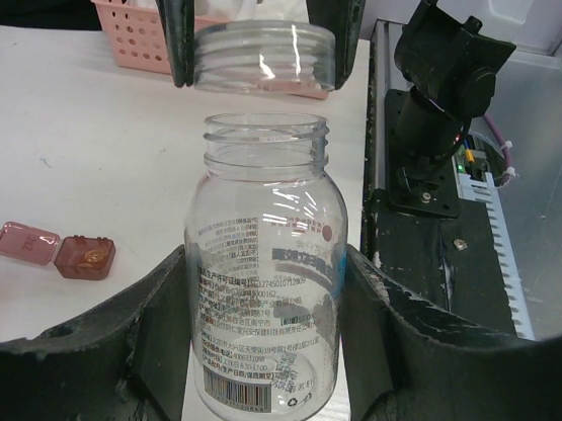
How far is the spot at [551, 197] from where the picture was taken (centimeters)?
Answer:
Roughly 41cm.
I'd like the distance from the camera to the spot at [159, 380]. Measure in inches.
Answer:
Maybe 4in.
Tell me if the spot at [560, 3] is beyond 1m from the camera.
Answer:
no
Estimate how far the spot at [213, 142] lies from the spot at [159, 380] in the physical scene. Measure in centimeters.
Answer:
They're about 6cm apart.
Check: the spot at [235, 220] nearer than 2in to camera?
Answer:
no
